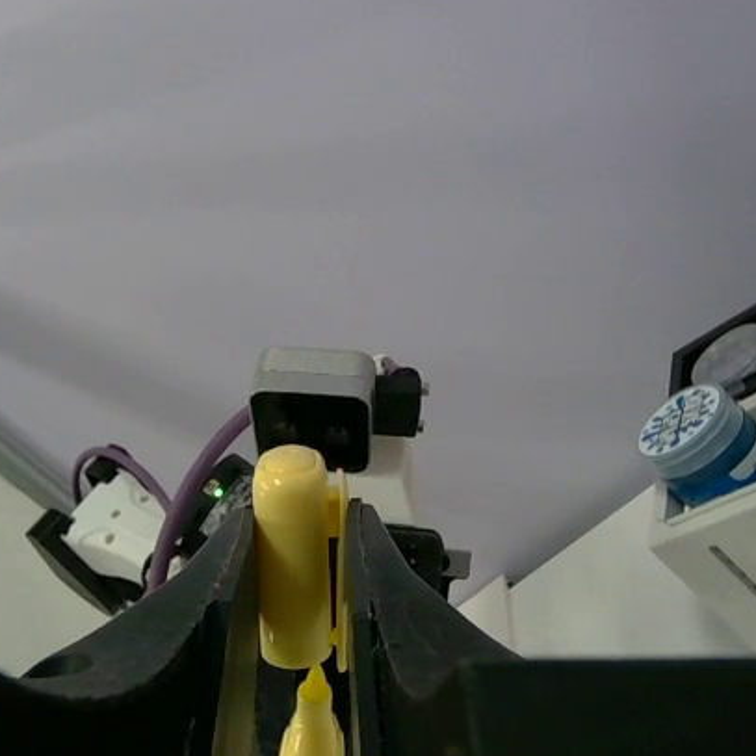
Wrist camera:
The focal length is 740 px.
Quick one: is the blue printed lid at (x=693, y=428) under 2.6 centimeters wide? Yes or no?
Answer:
no
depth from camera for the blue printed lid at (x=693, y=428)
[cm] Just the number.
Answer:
43.1
